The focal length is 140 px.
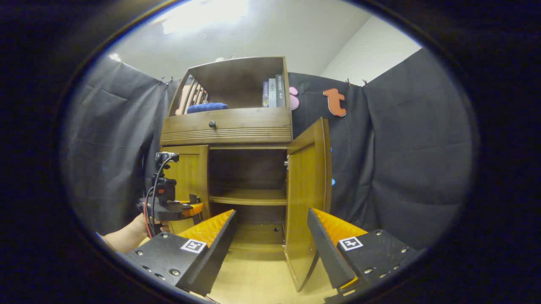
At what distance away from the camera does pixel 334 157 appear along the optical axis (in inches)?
33.67

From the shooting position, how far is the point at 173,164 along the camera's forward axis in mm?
439

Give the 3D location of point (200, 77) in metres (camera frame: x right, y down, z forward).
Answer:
(-0.486, -0.602, 0.684)

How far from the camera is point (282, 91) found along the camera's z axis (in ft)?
1.957

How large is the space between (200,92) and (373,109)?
140.1cm

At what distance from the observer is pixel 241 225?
77.2 cm

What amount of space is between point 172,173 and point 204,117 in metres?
0.289

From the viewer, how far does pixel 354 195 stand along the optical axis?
32.17 inches

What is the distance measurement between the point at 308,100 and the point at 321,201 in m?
0.943

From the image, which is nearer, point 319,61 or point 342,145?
point 342,145

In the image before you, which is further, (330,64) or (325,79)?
(330,64)

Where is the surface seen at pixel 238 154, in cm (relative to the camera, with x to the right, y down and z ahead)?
(-20.9, -0.4, 83.5)

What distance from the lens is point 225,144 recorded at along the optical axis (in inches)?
18.16

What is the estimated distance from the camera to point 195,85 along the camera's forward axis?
722 millimetres

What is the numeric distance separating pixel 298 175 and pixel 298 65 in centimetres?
255.3

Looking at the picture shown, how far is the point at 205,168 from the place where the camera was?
0.442 metres

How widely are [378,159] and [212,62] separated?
135.1cm

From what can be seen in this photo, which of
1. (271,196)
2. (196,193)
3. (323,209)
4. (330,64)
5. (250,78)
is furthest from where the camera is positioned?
(330,64)

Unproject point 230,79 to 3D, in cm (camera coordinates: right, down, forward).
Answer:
(-28.1, -58.8, 75.6)

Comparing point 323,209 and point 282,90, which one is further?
point 282,90

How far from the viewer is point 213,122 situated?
451 millimetres

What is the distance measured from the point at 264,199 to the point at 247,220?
1.570 ft

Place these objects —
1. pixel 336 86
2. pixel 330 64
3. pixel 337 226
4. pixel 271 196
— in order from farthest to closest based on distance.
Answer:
pixel 330 64 → pixel 336 86 → pixel 271 196 → pixel 337 226
